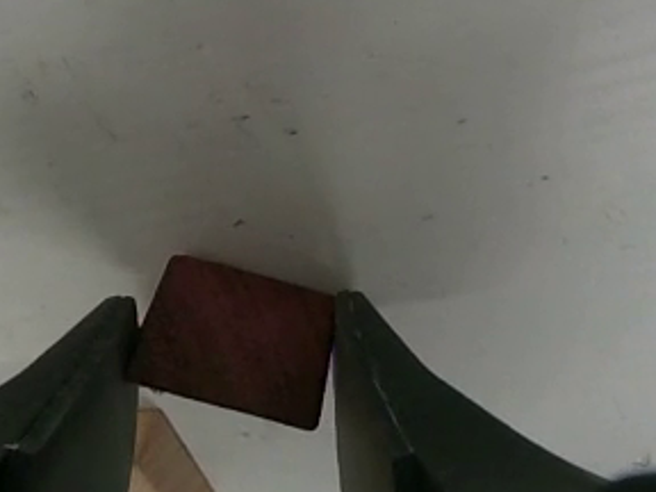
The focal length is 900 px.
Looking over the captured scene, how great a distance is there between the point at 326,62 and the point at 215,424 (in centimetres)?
8.9

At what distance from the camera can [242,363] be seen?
0.139 metres

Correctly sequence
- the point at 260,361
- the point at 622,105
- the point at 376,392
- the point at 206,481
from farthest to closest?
the point at 206,481 → the point at 260,361 → the point at 622,105 → the point at 376,392

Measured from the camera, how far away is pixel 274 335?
0.475ft

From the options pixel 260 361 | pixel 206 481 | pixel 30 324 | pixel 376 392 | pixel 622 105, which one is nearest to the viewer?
pixel 376 392

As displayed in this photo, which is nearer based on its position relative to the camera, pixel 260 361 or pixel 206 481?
pixel 260 361

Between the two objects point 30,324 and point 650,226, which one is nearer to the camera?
point 650,226

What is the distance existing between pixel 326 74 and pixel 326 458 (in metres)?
0.088

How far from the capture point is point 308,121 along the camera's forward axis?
131mm

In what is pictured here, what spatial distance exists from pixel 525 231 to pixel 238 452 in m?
0.084

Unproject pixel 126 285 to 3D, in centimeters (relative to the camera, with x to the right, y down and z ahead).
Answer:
(-3.7, 0.7, 16.2)

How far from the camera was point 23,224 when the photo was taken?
0.157 m

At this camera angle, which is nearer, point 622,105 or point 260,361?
point 622,105

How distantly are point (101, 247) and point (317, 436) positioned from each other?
2.25 inches

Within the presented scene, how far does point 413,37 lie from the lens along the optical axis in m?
0.119

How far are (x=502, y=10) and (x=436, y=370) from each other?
6.9 cm

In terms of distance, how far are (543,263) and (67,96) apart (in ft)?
0.254

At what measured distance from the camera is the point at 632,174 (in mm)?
126

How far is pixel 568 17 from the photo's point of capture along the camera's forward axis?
0.370 ft

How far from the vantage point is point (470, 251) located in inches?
5.54

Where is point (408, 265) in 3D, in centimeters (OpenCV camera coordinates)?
(1.3, 0.3, 14.5)

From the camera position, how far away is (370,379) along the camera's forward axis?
10.4 centimetres

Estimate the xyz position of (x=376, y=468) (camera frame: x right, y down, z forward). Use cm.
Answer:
(0.5, 2.1, 8.7)
